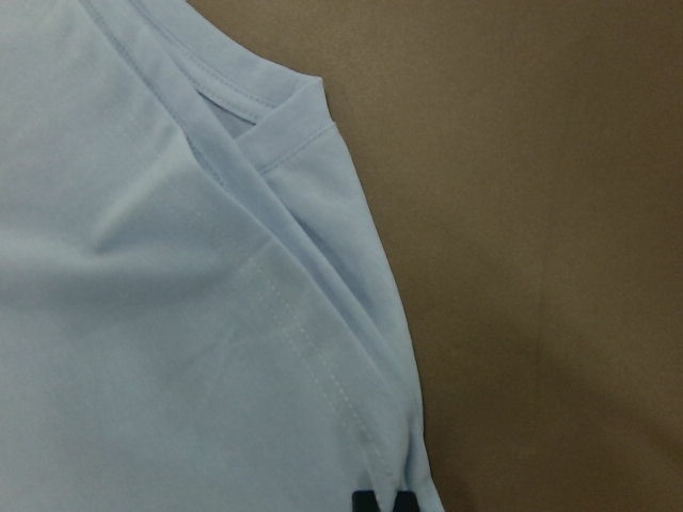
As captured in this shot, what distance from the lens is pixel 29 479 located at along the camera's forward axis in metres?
0.178

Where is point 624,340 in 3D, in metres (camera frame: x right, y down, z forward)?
(0.090, 0.028, 0.158)

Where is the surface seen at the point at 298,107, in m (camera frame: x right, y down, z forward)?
(-0.017, -0.056, 0.186)

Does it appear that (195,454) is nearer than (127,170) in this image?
Yes

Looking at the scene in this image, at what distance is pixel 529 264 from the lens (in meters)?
0.166

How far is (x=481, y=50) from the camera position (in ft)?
0.594

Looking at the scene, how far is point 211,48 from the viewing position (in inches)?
7.79

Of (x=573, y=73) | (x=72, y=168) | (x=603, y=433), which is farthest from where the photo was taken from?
(x=72, y=168)

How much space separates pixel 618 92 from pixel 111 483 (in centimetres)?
22.5

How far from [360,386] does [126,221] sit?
0.355 feet

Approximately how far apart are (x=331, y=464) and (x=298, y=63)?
148 mm

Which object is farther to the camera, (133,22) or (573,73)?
(133,22)

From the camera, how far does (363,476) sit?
0.527 feet

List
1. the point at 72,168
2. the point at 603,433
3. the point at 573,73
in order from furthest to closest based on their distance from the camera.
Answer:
1. the point at 72,168
2. the point at 573,73
3. the point at 603,433

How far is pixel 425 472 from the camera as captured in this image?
15.8 centimetres

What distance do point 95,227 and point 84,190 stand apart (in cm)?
1.7

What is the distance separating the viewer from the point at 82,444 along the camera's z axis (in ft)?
0.584

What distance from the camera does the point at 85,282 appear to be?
188mm

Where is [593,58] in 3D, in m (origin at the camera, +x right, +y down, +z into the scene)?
(0.089, -0.070, 0.174)

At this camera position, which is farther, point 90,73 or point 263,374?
point 90,73

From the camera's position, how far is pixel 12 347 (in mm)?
188

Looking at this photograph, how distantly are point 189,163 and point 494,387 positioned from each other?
137 mm

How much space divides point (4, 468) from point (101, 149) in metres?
0.125
